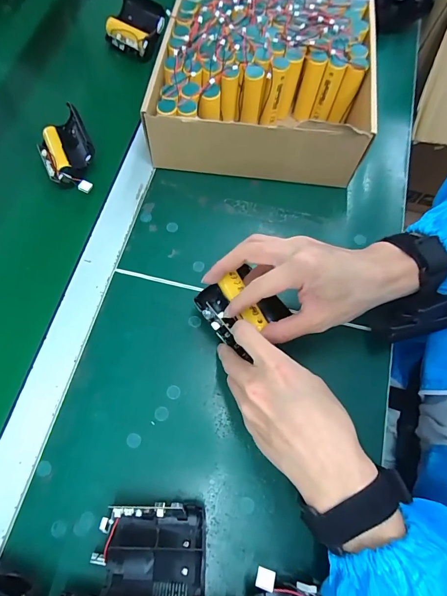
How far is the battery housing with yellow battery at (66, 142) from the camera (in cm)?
41.3
